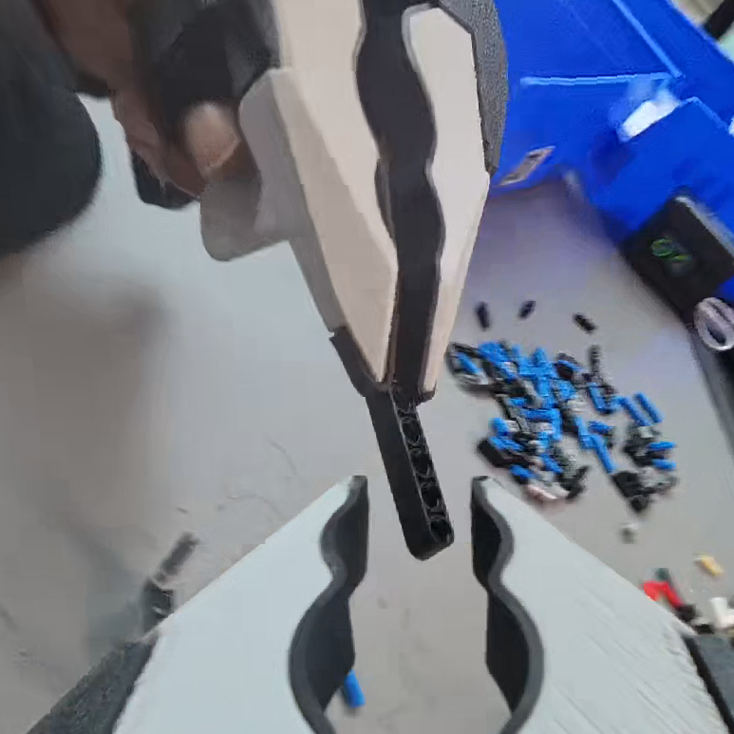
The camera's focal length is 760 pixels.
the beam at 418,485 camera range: 16 centimeters
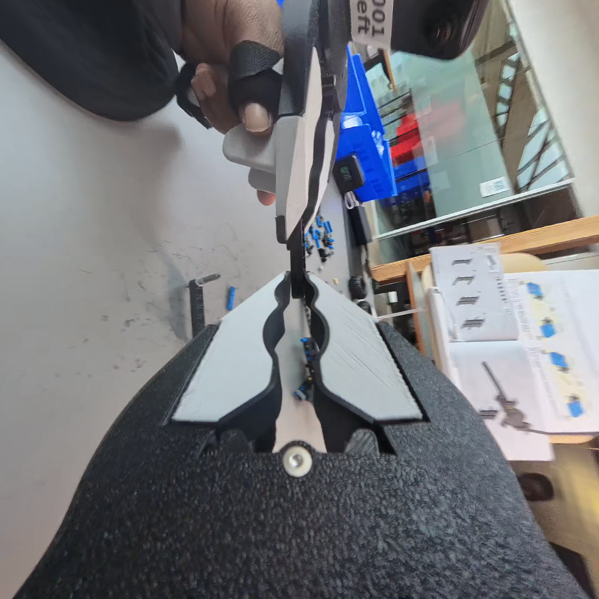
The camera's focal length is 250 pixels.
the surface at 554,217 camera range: 333 centimeters
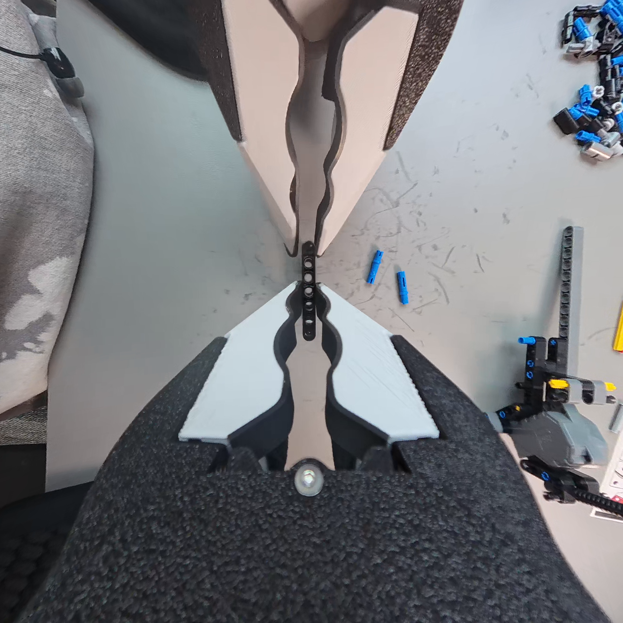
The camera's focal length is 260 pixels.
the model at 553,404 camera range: 18 centimeters
